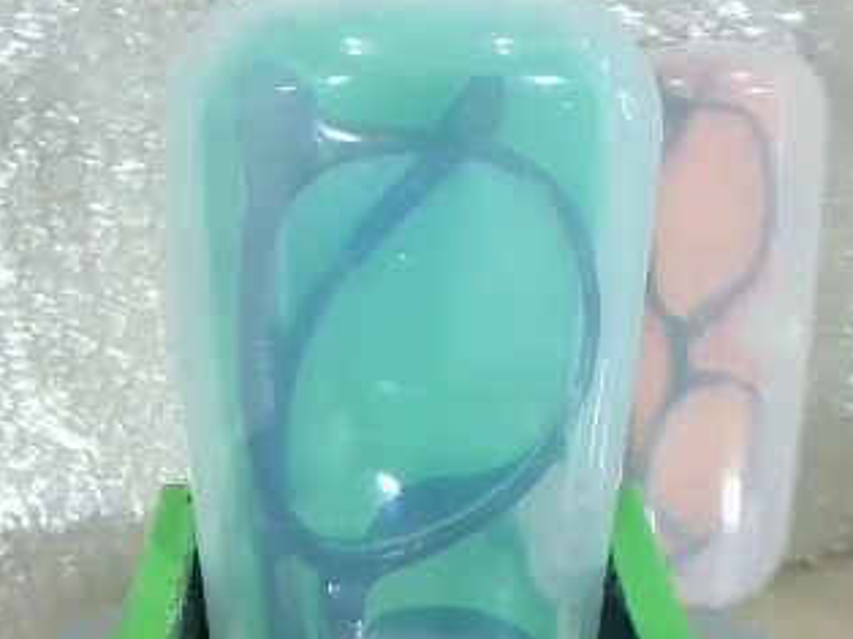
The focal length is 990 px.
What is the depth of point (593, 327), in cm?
11.6
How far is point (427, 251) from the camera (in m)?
0.110
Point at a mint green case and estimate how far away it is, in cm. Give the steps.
Location: (403, 324)
Endpoints: (185, 425), (623, 434)
Apparent span = sqrt((623 - 185)^2 + (434 - 425)^2) = 438 px
Actual span: about 5.4 cm
Distance from the camera = focal length * actual span / apparent span = 990 * 5.4 / 438 = 12.2 cm
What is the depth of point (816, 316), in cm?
28.2
